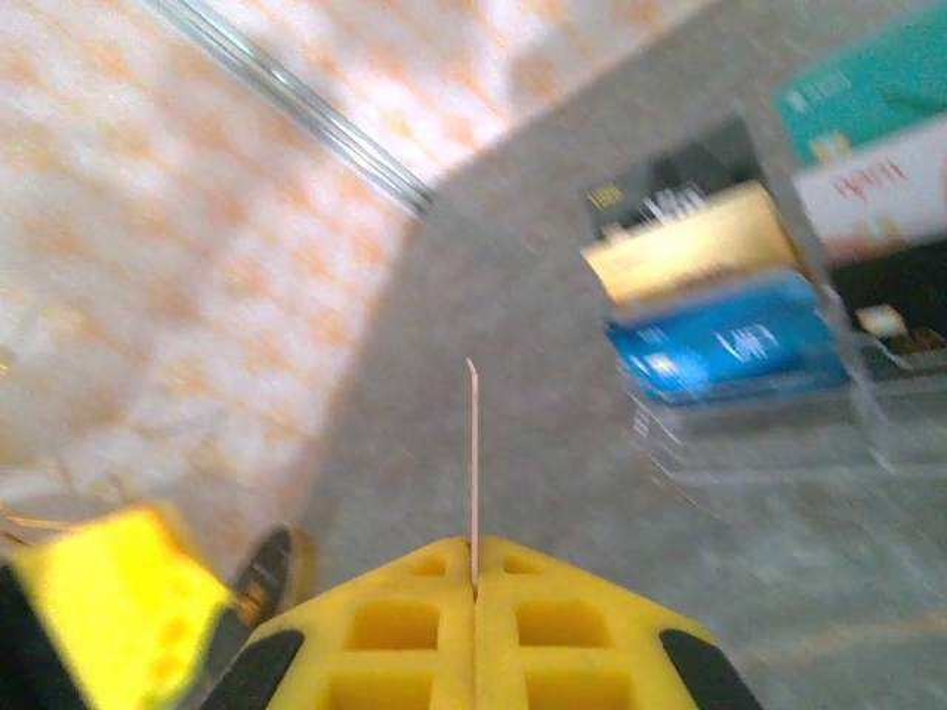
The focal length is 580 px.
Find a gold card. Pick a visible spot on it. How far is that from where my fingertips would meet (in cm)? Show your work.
Where the fingertips would meet: pixel (481, 567), depth ≈ 9.3 cm
Gold card: pixel (737, 237), depth ≈ 23.6 cm
Forward = object depth − fingertip depth = 23.6 − 9.3 = 14.3 cm
Right of the fingertips ≈ 10.5 cm
Down from the fingertips ≈ -8.1 cm
Straight-line distance = √(forward² + right² + down²) = √(14.3² + 10.5² + (-8.1)²) = 19.5 cm
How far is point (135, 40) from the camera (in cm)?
68.5
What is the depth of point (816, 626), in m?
0.221
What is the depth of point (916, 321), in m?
0.204
